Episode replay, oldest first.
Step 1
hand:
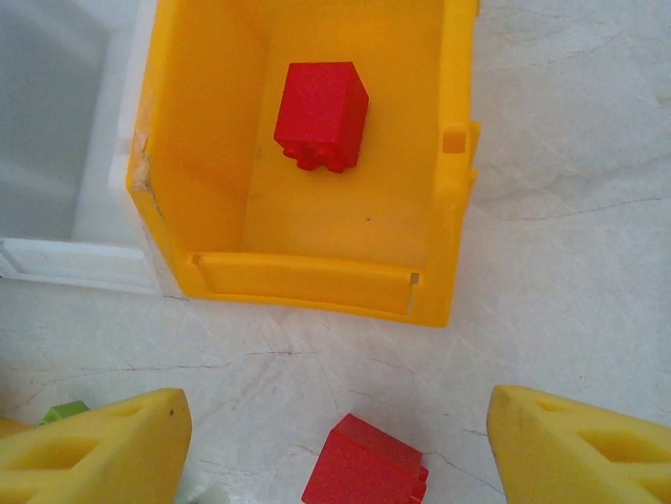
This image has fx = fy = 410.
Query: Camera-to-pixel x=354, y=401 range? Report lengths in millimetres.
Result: Roughly 198 mm.
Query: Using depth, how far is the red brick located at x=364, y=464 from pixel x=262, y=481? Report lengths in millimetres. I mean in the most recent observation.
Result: Estimated: 69 mm.
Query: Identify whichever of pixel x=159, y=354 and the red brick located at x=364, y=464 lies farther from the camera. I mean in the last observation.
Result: Pixel x=159, y=354.
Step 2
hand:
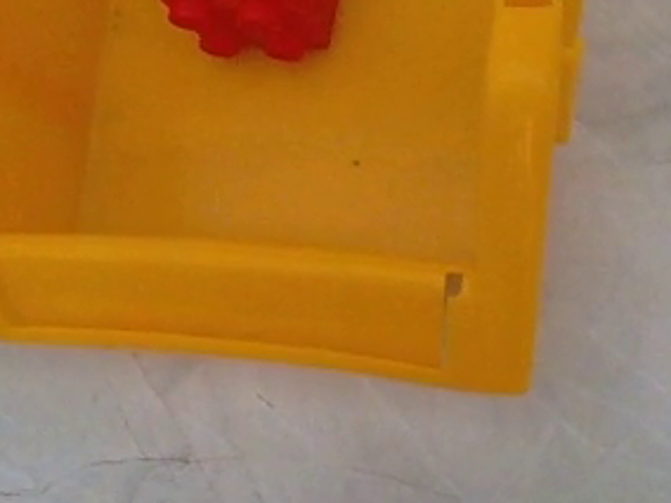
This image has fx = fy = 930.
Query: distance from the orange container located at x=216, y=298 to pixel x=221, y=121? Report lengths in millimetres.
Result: 61 mm
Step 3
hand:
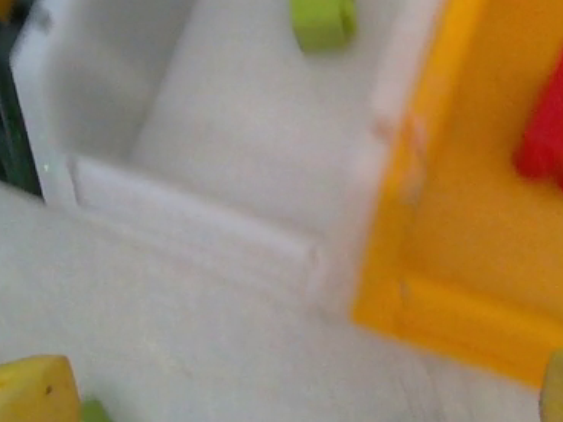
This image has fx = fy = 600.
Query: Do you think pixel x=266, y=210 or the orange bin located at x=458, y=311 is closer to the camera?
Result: The nearer one is the orange bin located at x=458, y=311.
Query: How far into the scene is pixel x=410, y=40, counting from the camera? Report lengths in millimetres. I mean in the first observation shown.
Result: 213 mm.
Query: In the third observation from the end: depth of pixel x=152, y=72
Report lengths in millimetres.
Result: About 156 mm.
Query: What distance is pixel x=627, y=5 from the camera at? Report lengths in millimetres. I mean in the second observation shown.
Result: 205 mm, roughly.
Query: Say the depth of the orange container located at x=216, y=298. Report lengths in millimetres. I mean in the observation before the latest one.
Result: Looks like 173 mm.
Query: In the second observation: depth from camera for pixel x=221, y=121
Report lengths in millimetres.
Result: 219 mm from the camera.
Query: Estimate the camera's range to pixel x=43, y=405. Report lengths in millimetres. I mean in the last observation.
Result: It's roughly 87 mm from the lens.
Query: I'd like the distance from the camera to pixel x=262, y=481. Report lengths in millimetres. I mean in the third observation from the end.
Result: The camera is 204 mm from pixel x=262, y=481.
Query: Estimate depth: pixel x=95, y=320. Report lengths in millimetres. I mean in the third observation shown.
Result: 255 mm from the camera.
